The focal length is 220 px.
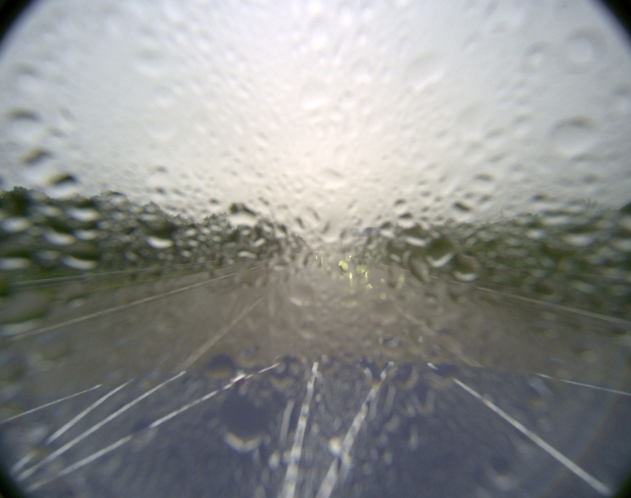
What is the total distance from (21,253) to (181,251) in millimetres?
21328

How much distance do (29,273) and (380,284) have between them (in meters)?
44.9

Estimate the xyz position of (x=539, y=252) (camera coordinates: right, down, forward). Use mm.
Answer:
(8440, 18, 8392)

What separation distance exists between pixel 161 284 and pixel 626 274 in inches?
682

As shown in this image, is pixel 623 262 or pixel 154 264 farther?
pixel 154 264

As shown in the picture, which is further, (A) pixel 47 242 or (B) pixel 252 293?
(A) pixel 47 242

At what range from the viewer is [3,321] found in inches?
235

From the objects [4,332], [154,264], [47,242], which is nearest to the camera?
[4,332]

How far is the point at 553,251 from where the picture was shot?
734cm

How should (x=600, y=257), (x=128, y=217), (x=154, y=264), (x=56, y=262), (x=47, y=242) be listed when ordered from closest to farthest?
(x=600, y=257), (x=47, y=242), (x=56, y=262), (x=128, y=217), (x=154, y=264)

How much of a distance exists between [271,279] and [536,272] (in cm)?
1117

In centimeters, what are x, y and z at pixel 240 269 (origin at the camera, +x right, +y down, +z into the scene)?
(-670, 159, 1958)

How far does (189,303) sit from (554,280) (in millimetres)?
10879

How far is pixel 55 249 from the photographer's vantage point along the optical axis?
31.9m

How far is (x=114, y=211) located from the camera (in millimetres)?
38880

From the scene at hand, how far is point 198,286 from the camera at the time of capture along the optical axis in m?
10.8

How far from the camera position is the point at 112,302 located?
7792 mm

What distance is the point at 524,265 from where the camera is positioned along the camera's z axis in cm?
747

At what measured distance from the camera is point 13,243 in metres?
28.4

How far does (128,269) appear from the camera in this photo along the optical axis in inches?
1610

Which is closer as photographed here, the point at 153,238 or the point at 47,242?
the point at 47,242

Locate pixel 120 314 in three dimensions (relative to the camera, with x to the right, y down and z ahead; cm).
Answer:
(-552, 176, 624)

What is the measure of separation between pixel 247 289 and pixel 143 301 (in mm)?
3569
